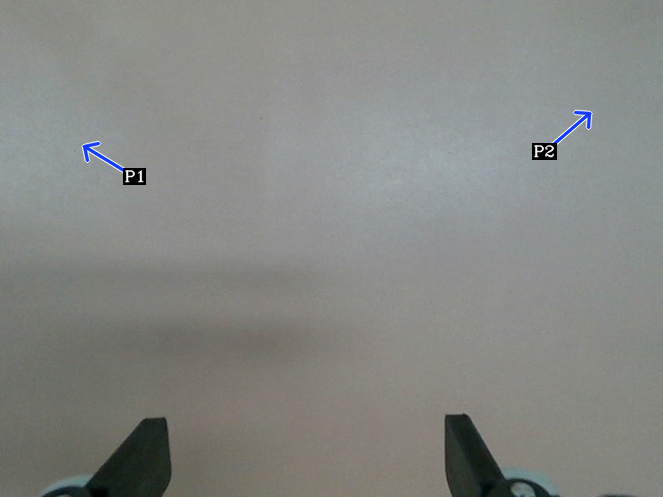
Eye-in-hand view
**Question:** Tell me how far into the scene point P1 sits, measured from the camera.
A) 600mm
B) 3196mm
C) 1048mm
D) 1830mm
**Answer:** A

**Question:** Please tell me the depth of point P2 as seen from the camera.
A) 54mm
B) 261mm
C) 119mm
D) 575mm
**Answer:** D

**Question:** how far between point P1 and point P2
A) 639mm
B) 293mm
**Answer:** A

